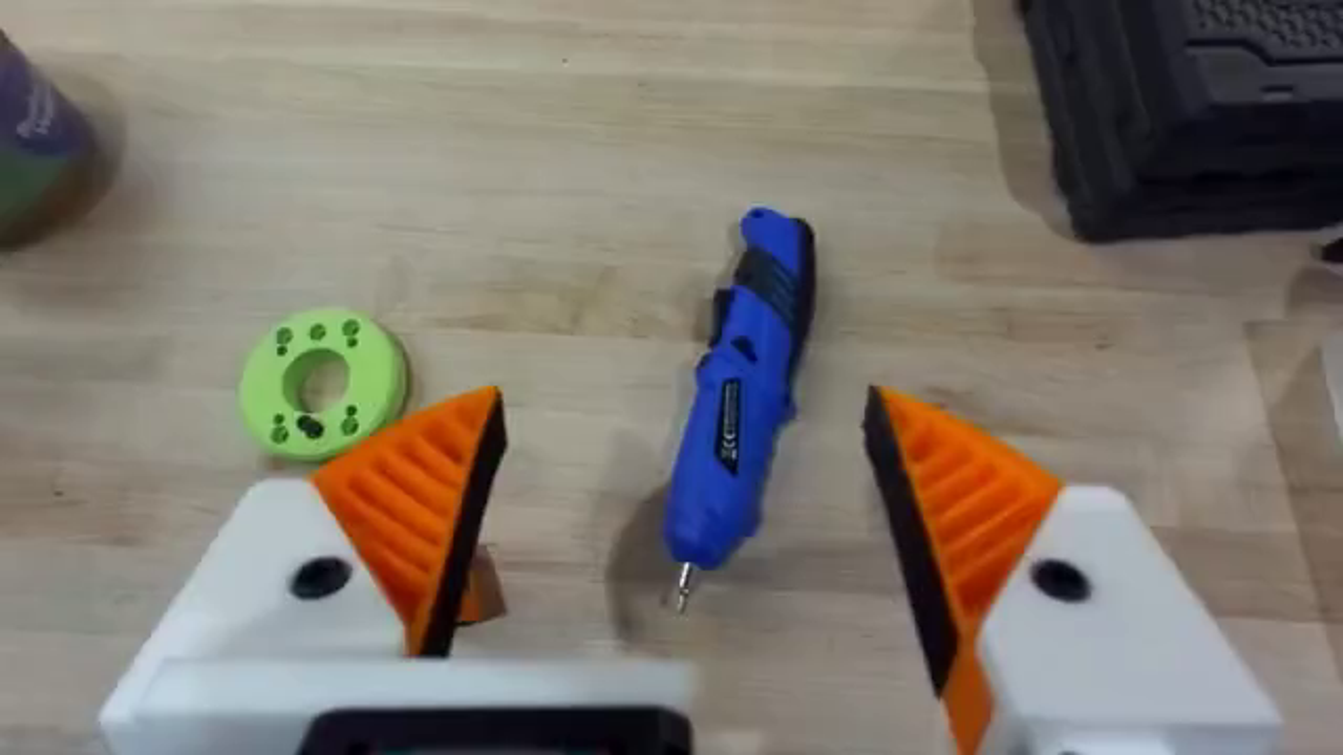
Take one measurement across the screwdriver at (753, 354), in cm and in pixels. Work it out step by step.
Physical size: about 20.0 cm
Endpoints: (704, 569), (785, 216)
Size in the image = sqrt((785 - 704)^2 + (569 - 216)^2) = 362 px
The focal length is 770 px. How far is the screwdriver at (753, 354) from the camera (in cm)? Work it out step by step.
Distance = focal length * physical size / size in the image = 770 * 20.0 / 362 = 42.5 cm
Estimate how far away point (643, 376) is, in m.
0.45
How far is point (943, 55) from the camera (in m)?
0.51
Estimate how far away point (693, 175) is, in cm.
48.7
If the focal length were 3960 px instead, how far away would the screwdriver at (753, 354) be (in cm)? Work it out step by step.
Distance = focal length * physical size / size in the image = 3960 * 20.0 / 362 = 218.8 cm
